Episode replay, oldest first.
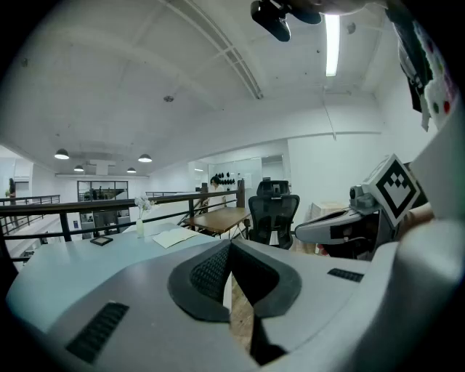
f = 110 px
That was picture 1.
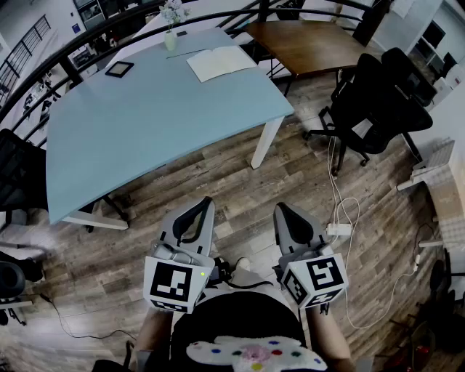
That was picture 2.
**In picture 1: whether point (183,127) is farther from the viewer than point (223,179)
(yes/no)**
No

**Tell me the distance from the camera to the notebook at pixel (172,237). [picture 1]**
About 0.67 m

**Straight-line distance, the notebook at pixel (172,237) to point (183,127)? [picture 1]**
About 4.06 m

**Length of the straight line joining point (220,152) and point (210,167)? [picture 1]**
About 2.42 m

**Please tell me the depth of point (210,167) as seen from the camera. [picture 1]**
About 5.30 m

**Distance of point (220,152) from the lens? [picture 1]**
About 2.99 m

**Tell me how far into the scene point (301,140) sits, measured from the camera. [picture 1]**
About 1.99 m

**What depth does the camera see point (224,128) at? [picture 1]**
About 2.87 m

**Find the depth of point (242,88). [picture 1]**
About 2.13 m

